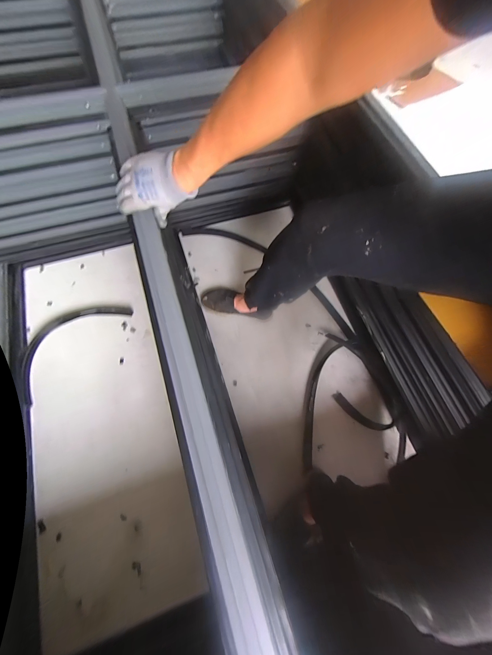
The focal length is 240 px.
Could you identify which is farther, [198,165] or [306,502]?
[306,502]

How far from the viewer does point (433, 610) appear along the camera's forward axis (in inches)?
8.89

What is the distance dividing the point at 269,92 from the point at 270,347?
0.730m

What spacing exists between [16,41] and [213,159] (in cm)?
154.5

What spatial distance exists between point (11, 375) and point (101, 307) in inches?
13.33

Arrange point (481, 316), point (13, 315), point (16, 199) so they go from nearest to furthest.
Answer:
point (481, 316) → point (16, 199) → point (13, 315)

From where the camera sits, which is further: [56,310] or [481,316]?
[56,310]

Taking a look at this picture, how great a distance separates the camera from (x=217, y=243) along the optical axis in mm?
977

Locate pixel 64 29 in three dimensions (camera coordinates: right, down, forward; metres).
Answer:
(-0.798, -1.309, 1.068)

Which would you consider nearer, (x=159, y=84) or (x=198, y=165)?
(x=198, y=165)

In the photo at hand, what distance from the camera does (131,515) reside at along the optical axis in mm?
668

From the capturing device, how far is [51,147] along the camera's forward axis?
2.010ft

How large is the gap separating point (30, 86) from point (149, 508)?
195.1 centimetres

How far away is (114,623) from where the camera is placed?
580 millimetres

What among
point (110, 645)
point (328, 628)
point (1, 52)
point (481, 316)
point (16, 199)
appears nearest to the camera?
point (481, 316)

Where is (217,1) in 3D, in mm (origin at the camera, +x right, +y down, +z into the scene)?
(-130, -1500, 1119)

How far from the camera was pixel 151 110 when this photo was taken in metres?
0.619

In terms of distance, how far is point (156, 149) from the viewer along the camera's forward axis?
0.682 meters

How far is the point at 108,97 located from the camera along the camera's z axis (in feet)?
1.883

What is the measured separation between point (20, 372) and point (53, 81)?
1.454 metres

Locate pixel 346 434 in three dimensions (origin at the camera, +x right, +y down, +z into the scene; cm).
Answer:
(31.6, 33.7, 76.6)

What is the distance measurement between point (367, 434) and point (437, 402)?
267 mm

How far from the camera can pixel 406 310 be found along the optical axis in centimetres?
61.9
